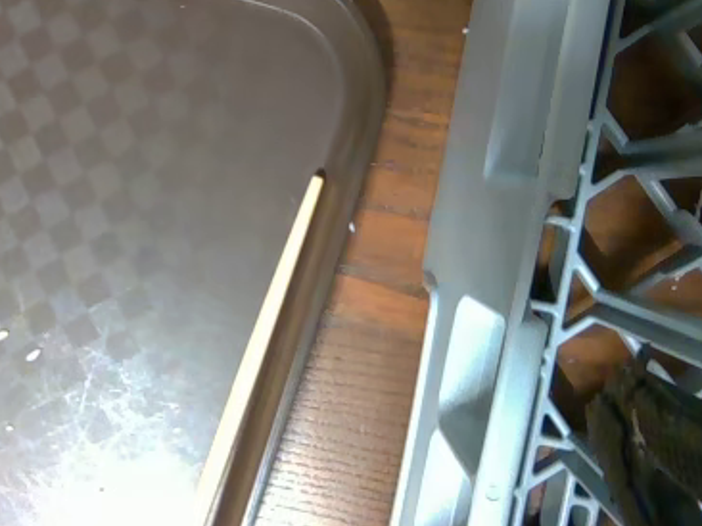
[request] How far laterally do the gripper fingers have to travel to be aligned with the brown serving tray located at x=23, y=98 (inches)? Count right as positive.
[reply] -4.1
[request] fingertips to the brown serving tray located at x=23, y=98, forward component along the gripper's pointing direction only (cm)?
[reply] 17.2
